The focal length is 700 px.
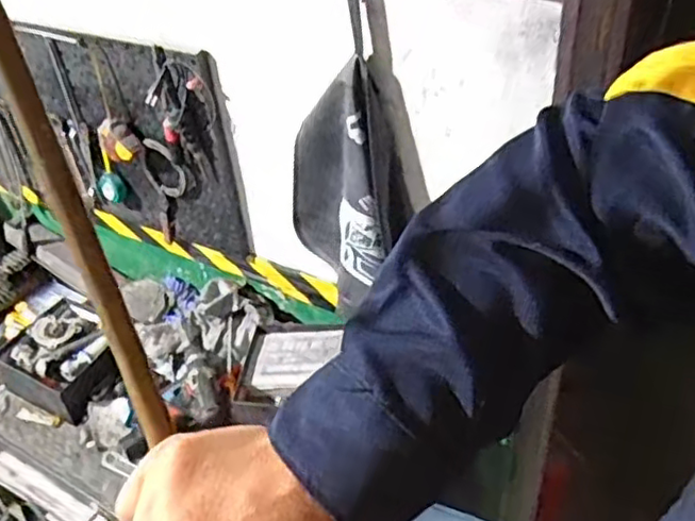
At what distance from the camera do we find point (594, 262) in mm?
311

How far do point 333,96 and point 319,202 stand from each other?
206 mm

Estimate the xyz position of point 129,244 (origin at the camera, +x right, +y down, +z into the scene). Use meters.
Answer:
(-0.523, -0.039, 1.663)

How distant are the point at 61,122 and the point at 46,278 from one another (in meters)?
0.515

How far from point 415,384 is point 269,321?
1.125 m

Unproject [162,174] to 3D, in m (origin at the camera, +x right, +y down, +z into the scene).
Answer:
(-0.366, -0.169, 1.369)

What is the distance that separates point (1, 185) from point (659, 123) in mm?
1826

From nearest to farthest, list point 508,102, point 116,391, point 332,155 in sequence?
point 508,102 < point 332,155 < point 116,391

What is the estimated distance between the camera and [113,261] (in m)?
1.740

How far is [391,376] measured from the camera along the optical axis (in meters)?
0.300

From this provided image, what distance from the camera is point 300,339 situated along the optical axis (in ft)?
4.400

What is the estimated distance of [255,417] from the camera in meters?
1.217

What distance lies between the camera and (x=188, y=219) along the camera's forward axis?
4.707ft

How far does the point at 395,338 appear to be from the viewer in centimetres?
31.0

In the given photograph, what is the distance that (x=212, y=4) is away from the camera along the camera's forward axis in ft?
3.695

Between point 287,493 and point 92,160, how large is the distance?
4.333 ft

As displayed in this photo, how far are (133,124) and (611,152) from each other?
114.8cm

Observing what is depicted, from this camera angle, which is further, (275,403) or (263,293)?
(263,293)

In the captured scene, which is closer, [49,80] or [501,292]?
[501,292]

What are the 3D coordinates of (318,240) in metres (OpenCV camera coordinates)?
(-0.050, -0.034, 1.223)

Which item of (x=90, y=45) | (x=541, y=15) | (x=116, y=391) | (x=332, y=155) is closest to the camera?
(x=541, y=15)

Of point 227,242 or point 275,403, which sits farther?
point 227,242

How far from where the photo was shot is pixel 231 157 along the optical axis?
1.257m
